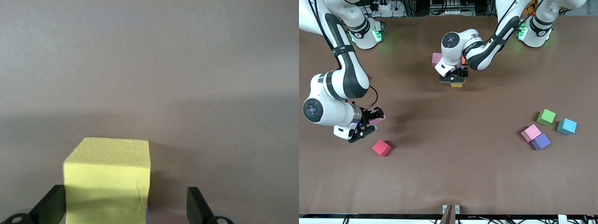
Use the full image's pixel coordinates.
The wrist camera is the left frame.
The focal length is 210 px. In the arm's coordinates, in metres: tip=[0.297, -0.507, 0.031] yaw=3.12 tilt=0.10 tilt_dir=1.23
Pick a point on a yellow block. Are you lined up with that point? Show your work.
Yellow block: pixel (108, 194)
Where the gripper would land: (126, 197)
Error right in the picture ~ -0.010 m
Error up in the picture ~ 0.015 m
Picture right, in the arm's axes = (cos(yaw), sin(yaw)) = (cos(3.12), sin(3.12)) = (-1.000, 0.022)
Picture up, in the arm's axes = (-sin(yaw), cos(yaw)) = (-0.022, -1.000)
Move = error right * picture right + error up * picture up = -0.010 * (-1.000, 0.022) + 0.015 * (-0.022, -1.000) = (0.010, -0.015) m
New position = tip + move = (0.297, -0.507) + (0.010, -0.015) = (0.307, -0.522) m
Length of the move = sqrt(0.010**2 + (-0.015)**2) = 0.018 m
Lined up (within 0.02 m)? 0.018 < 0.02, so yes
